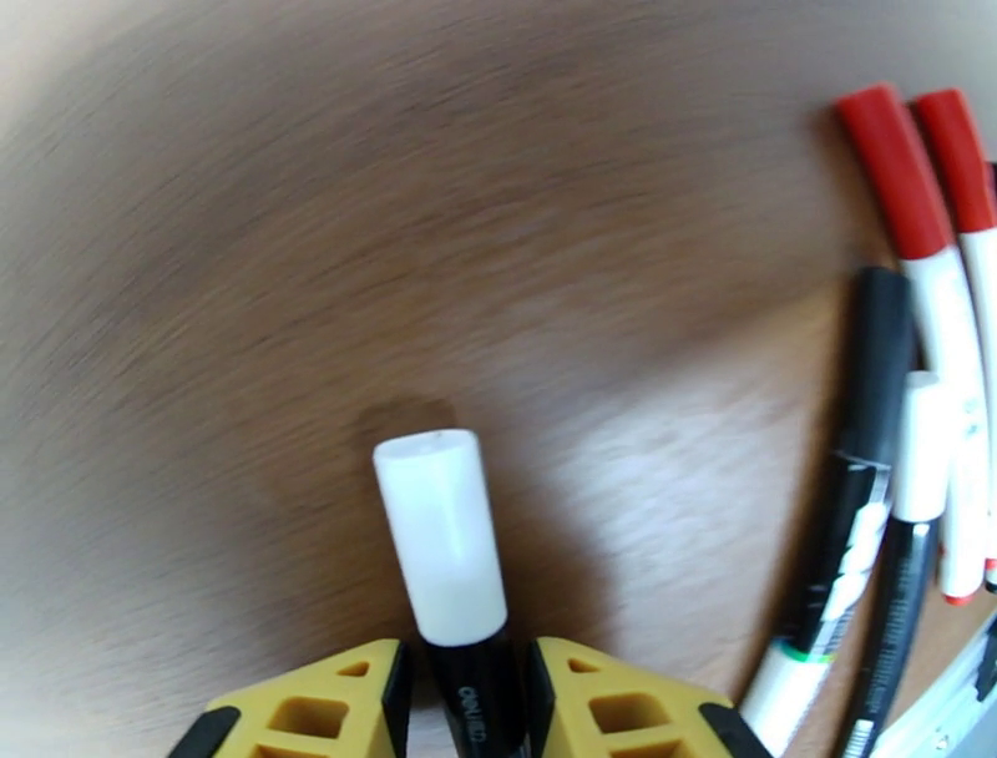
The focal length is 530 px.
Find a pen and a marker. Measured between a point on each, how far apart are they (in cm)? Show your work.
Pen: pixel (884, 153), depth ~ 7.1 cm
Marker: pixel (430, 471), depth ~ 7.1 cm
Difference in the image plane ~ 10.7 cm
Depth difference = 7.1 - 7.1 = 0.0 cm
Distance = sqrt(difference in the image plane**2 + depth difference**2) = sqrt(10.7**2 + 0.0**2) = 10.7 cm
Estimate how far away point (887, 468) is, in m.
0.076
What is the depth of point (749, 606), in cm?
9.2
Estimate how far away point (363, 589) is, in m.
0.085
